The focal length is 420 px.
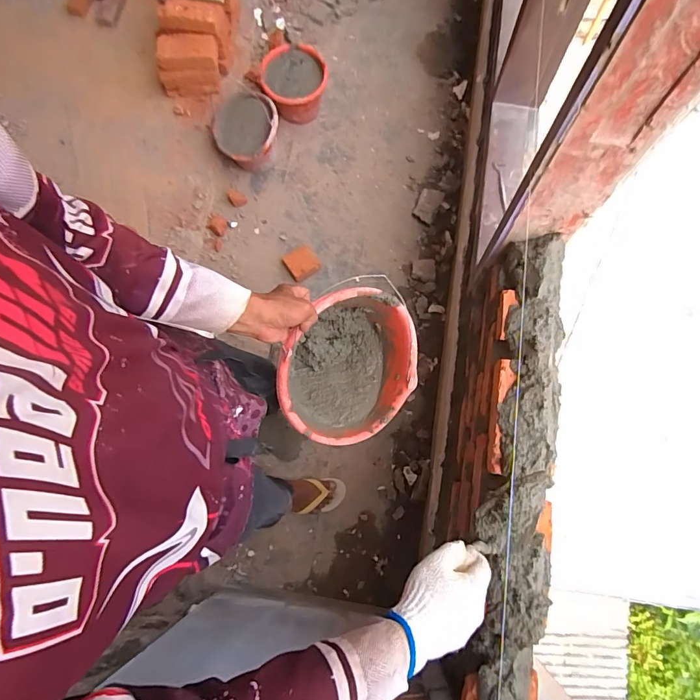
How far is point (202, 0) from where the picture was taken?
5.244ft

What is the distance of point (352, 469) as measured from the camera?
1389 millimetres

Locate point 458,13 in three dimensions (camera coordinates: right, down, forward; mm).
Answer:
(511, -1562, 1982)

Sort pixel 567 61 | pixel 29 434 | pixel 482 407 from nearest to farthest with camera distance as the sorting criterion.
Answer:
pixel 29 434 < pixel 482 407 < pixel 567 61

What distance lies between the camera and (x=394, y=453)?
1381mm

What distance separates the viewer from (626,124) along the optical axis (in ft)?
1.693

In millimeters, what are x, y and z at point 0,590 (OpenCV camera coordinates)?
(-152, 105, 188)

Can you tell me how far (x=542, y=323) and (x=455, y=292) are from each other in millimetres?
633

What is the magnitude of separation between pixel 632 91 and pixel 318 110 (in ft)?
5.074

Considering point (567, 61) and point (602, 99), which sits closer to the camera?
point (602, 99)

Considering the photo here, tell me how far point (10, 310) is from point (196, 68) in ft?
6.039

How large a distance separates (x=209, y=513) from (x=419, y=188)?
1.530 metres

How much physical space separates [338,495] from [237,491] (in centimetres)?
90.0

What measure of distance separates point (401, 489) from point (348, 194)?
113.5 centimetres

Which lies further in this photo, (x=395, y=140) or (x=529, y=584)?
(x=395, y=140)

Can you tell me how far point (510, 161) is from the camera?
1129mm

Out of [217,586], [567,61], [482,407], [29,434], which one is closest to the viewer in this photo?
[29,434]

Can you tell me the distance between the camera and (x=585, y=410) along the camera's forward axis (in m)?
2.501

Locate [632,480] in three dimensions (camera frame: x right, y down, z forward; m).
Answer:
(1.616, 0.745, 2.301)

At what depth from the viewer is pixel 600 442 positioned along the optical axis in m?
2.432

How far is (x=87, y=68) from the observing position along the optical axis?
6.108 ft

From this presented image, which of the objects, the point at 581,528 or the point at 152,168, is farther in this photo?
the point at 581,528

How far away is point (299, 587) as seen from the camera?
1.330 metres
